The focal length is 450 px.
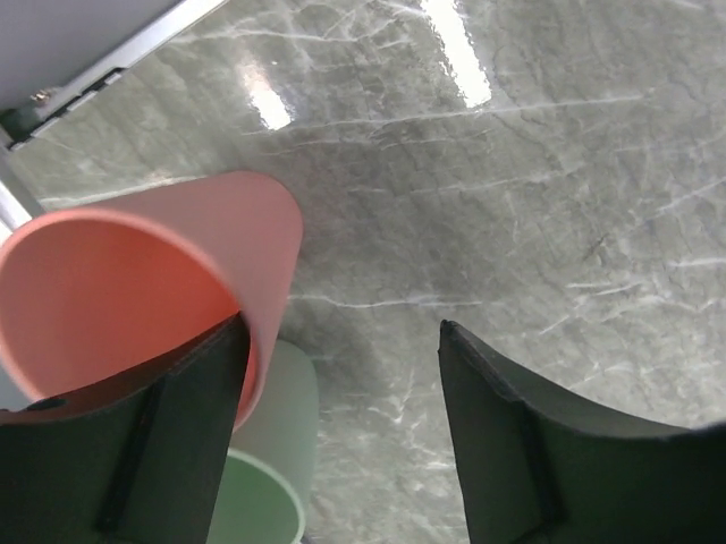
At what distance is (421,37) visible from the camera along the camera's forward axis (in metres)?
0.21

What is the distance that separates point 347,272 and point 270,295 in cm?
11.4

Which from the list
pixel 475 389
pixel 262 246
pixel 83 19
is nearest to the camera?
pixel 475 389

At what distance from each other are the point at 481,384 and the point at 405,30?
0.588ft

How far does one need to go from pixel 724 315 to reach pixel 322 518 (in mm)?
308

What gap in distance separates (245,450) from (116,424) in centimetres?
12.3

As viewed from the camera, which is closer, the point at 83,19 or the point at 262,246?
the point at 262,246

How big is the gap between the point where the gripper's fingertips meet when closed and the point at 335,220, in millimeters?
110

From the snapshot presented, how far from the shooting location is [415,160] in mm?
232

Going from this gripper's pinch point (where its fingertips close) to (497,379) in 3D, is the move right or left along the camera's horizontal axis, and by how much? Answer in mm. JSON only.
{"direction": "right", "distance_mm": 34}

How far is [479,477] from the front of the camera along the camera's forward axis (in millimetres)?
97

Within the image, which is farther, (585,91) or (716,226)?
(716,226)

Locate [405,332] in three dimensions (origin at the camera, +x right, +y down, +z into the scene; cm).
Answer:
(2.7, 3.5, 27.4)

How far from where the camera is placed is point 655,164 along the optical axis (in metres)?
0.22

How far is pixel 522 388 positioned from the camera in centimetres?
8.8

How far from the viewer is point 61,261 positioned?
0.474 ft

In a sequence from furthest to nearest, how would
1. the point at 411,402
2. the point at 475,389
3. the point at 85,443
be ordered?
the point at 411,402
the point at 475,389
the point at 85,443

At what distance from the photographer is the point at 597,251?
0.24 metres

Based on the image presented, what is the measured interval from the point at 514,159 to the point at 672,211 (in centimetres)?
9.0

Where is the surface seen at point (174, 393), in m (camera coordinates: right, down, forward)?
(-0.038, 0.024, 0.091)

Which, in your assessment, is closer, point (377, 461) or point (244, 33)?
point (244, 33)

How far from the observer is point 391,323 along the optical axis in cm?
27.2

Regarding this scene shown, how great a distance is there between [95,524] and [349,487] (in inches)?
11.41

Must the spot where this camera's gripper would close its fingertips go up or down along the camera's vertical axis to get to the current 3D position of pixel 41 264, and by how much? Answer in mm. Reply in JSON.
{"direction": "up", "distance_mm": 21}

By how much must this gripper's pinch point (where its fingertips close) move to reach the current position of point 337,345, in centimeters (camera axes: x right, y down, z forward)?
(-0.9, 2.7, 13.2)

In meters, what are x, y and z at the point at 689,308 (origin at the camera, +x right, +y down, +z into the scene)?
(0.189, 0.020, 0.254)

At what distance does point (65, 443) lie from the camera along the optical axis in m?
0.06
